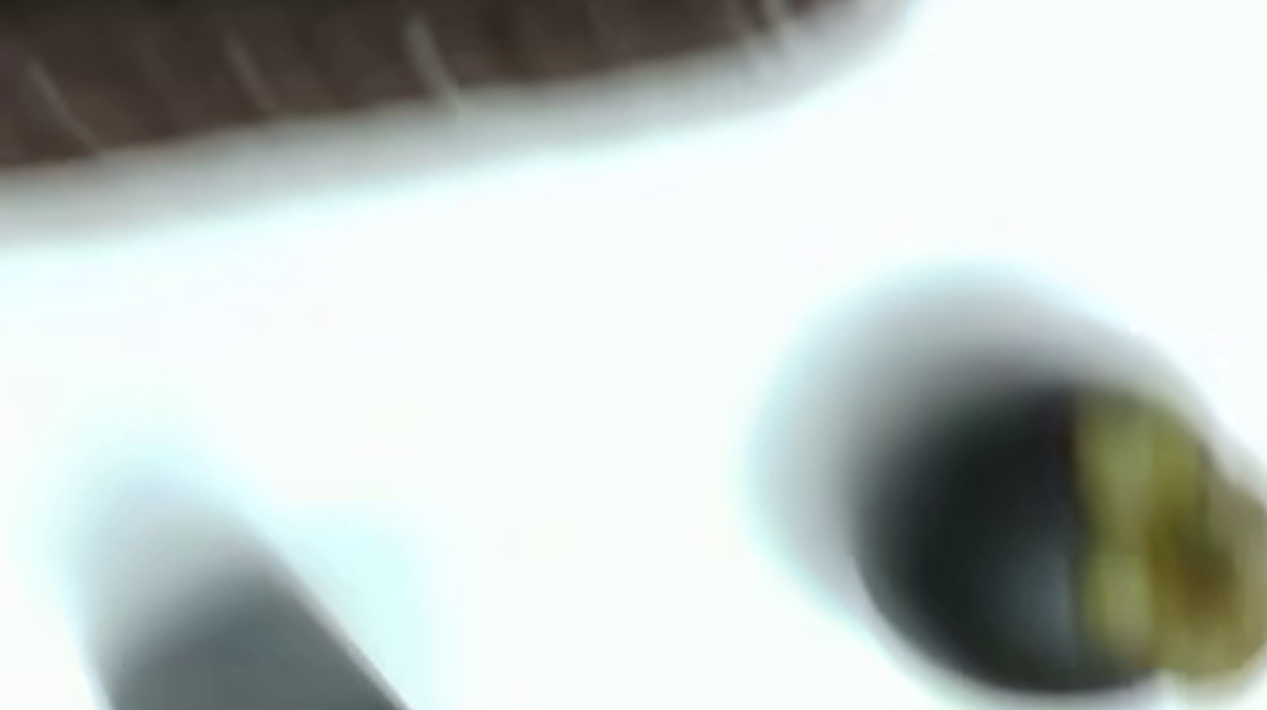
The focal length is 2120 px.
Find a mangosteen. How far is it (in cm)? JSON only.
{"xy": [1055, 536], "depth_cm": 31.1}
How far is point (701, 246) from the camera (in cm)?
34.2
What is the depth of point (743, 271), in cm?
34.5
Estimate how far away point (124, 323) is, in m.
0.315
